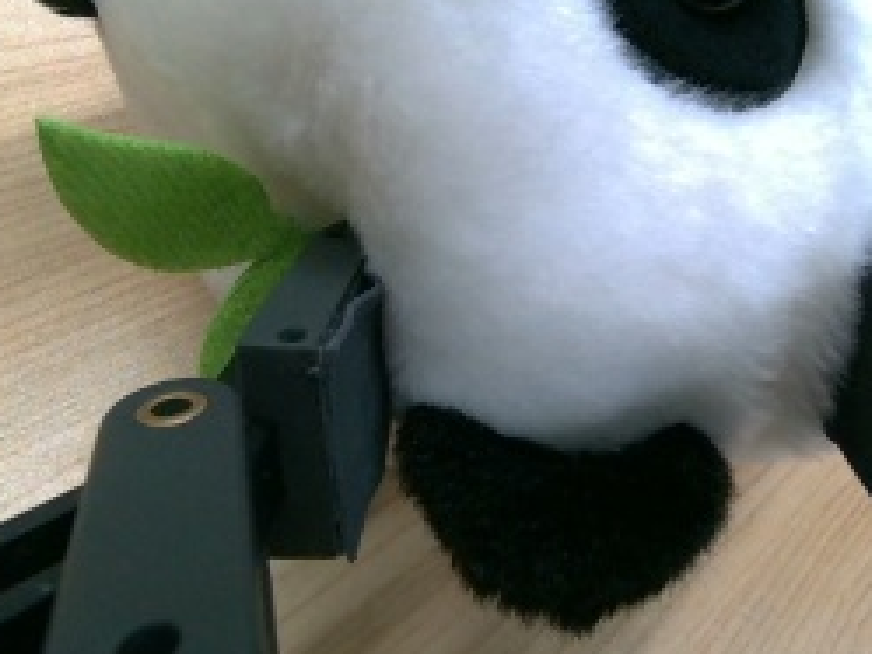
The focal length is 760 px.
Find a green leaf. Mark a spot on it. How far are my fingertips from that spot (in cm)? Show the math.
Where the fingertips would meet: pixel (590, 302), depth ~ 11.2 cm
Green leaf: pixel (169, 204), depth ~ 10.0 cm
Ahead = object depth - fingertip depth = 10.0 - 11.2 = -1.2 cm
Right of the fingertips ~ -5.7 cm
Down from the fingertips ~ -1.4 cm
Distance = sqrt(ahead**2 + right**2 + down**2) = sqrt((-1.2)**2 + (-5.7)**2 + (-1.4)**2) = 6.0 cm
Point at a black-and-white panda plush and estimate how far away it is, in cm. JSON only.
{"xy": [621, 64], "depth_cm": 8.0}
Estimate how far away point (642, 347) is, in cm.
8.8
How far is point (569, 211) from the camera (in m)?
0.08
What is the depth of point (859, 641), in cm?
14.2
